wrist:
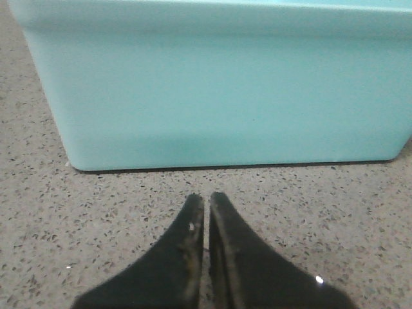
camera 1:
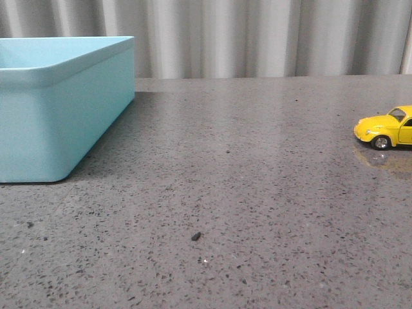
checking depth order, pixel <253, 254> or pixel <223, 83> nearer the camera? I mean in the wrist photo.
pixel <253, 254>
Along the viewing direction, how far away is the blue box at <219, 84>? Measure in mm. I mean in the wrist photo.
162 mm
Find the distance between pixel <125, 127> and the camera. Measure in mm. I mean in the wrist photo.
170 mm
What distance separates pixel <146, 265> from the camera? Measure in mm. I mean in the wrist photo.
67 mm
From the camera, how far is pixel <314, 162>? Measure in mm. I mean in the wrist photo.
214 mm
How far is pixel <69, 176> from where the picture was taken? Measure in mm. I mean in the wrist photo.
187 mm
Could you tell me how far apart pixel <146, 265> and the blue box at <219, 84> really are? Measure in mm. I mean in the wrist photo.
112 mm
